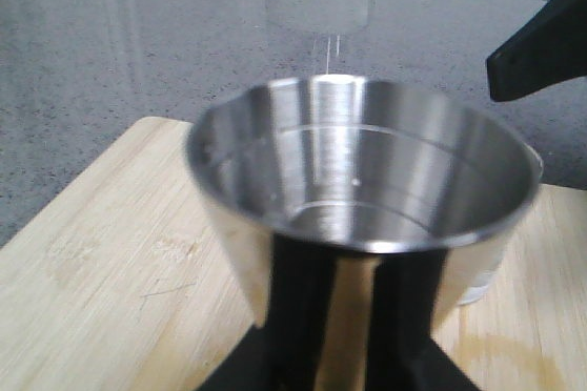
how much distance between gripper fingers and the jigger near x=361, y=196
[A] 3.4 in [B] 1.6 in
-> B
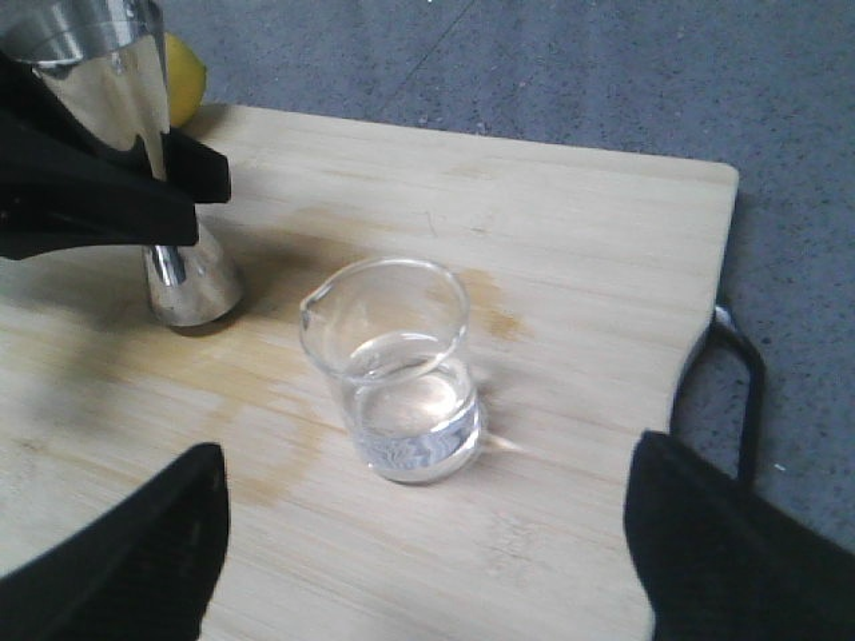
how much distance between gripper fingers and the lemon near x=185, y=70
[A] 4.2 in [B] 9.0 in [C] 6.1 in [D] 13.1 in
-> D
